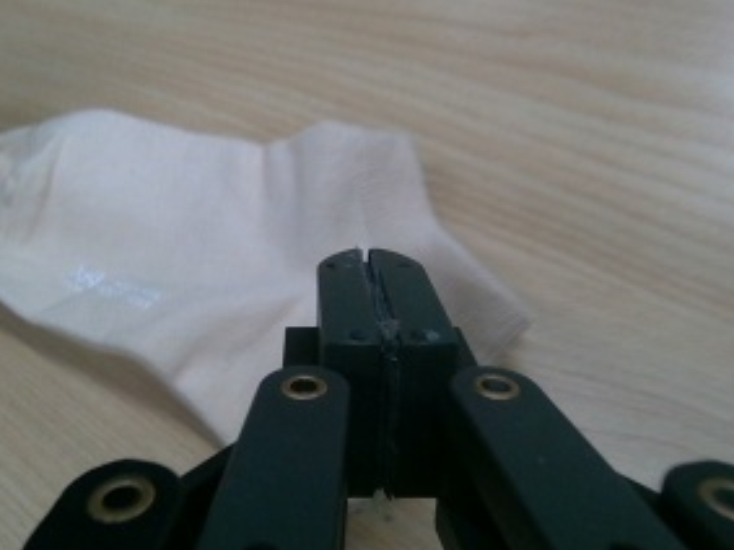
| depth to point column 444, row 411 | 7.6 cm |
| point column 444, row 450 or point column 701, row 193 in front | Point column 444, row 450 |
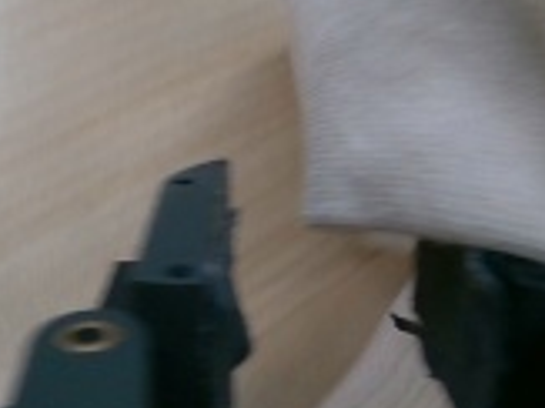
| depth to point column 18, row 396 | 6.4 cm |
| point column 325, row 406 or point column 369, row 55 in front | Point column 369, row 55 |
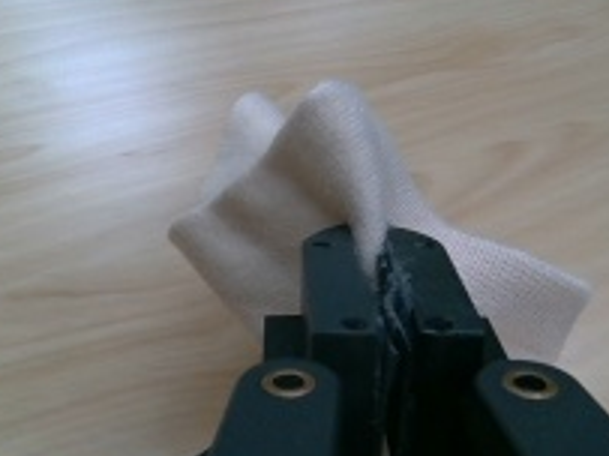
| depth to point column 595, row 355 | 19.1 cm |
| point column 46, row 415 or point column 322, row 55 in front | Point column 46, row 415 |
